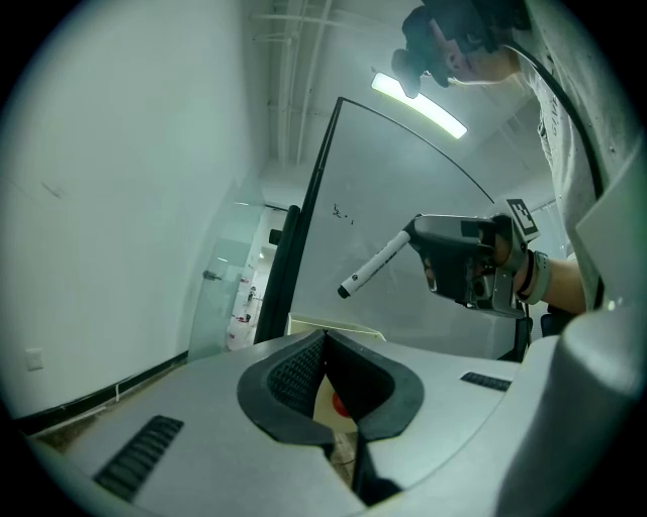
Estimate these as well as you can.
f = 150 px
How far does the spot at (237, 143) lie from the point of view of this shot? (in m) Digits only.
Answer:
1.47
Quick one: depth of the spot at (412, 341)? (in m) Digits only.
Answer:
0.26
Depth-wise, which is further back, the spot at (249, 162) or the spot at (431, 152)?
Answer:
spot at (249, 162)
If I'm looking through this camera, how far away is the spot at (209, 305)? (in m) Digits only.
Answer:
1.42
What is the Euclidean distance between the spot at (431, 152) and the spot at (209, 305)? (in m) Digits only.
Answer:
2.20
Checking: how far is the spot at (273, 130) from my camera right now? (in m) Digits only.
Answer:
2.09
the depth at the spot at (298, 192)? (in m) Digits only.
Answer:
2.46
